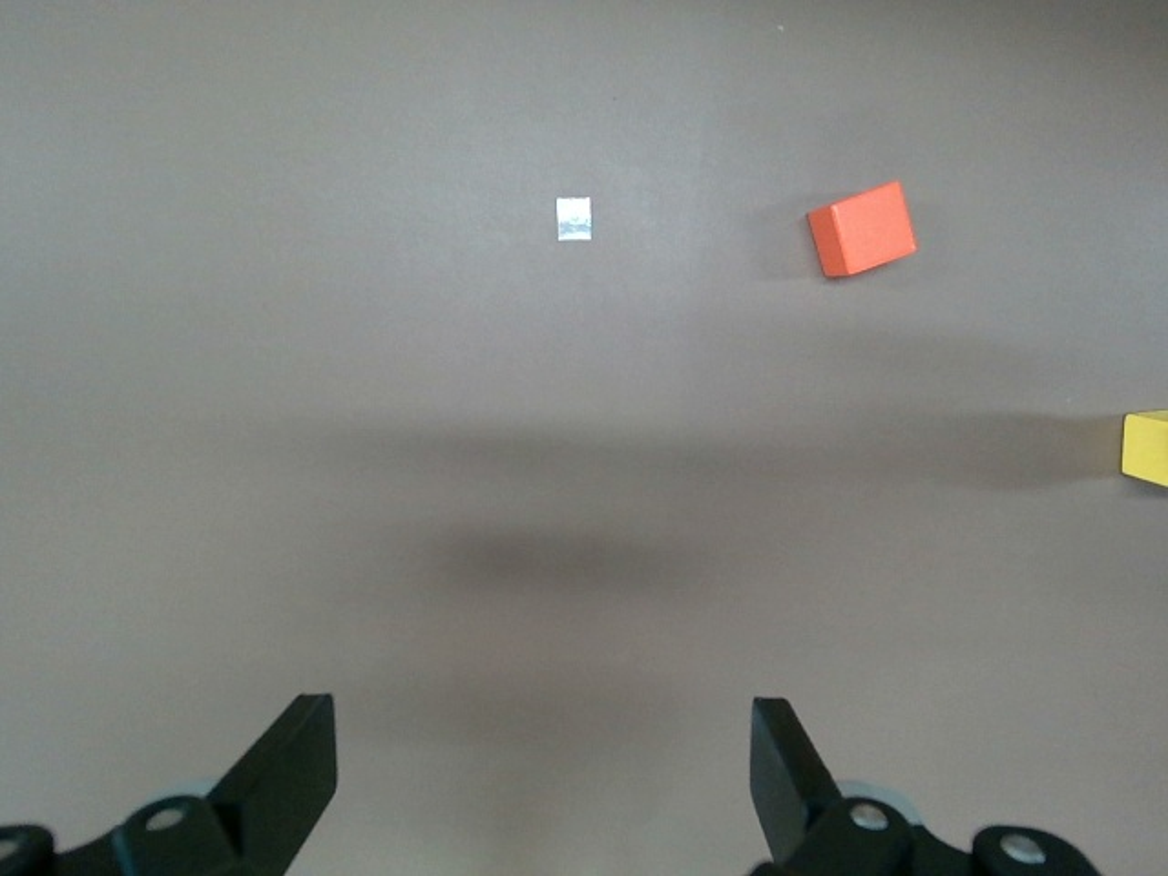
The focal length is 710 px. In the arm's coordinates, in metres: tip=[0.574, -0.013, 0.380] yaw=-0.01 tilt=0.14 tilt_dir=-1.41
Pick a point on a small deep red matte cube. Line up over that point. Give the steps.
Small deep red matte cube: pixel (862, 232)
Going straight down, the gripper lands at: (563, 415)
Gap right in the picture ≈ 0.206 m
Gap up in the picture ≈ 0.128 m
Picture right, in the arm's axes = (cos(yaw), sin(yaw)) = (cos(-0.01), sin(-0.01)) = (1.000, -0.010)
Picture up, in the arm's axes = (-sin(yaw), cos(yaw)) = (0.010, 1.000)
Move = gap right * picture right + gap up * picture up = 0.206 * (1.000, -0.010) + 0.128 * (0.010, 1.000) = (0.207, 0.126) m
Target = tip + move = (0.574, -0.013) + (0.207, 0.126) = (0.781, 0.113) m
Length of the move = sqrt(0.207^2 + 0.126^2) = 0.242 m
Lined up to begin with (within 0.02 m)? 0.242 >= 0.02, so no
